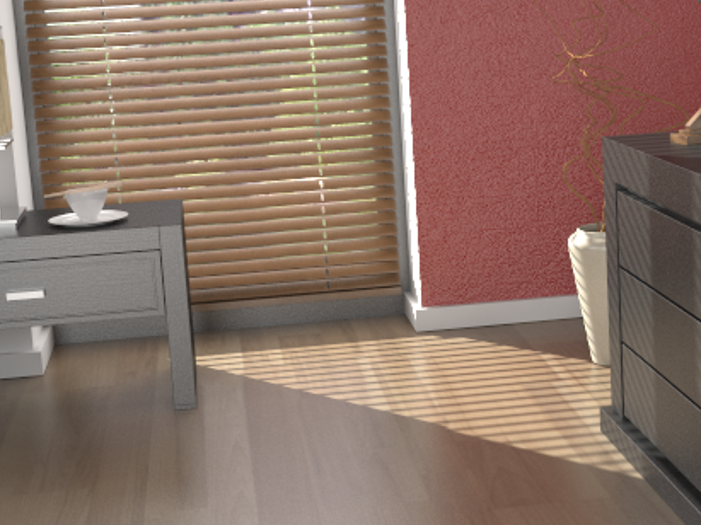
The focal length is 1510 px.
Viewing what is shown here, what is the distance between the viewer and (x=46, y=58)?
3.98m

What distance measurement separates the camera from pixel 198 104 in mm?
4028

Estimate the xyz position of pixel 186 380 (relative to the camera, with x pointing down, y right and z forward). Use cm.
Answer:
(27, -37, 343)

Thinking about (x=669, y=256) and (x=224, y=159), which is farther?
(x=224, y=159)

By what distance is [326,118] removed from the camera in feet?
13.4

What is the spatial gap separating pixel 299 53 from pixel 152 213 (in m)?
0.75

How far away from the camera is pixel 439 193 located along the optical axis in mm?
3966

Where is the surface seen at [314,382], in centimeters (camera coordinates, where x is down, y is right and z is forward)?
(28, -8, 359)

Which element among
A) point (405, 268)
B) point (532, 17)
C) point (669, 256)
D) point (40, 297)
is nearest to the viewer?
point (669, 256)

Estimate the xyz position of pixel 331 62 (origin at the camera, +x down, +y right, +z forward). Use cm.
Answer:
(-54, -5, 407)

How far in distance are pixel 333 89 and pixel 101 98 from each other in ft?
2.02

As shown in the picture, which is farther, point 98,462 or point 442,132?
point 442,132

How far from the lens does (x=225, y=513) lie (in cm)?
276

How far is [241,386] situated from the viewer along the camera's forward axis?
3604mm

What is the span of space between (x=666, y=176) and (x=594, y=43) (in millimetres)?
1444

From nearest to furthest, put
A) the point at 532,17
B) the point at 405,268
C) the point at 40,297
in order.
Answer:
the point at 40,297 < the point at 532,17 < the point at 405,268

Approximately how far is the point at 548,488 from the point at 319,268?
1517 millimetres

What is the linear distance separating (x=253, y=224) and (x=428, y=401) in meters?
0.96

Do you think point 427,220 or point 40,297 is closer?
point 40,297

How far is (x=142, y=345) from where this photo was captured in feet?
13.4

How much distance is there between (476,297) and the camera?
403 cm

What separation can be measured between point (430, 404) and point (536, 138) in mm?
943

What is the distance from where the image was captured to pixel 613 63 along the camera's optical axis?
3.95 metres
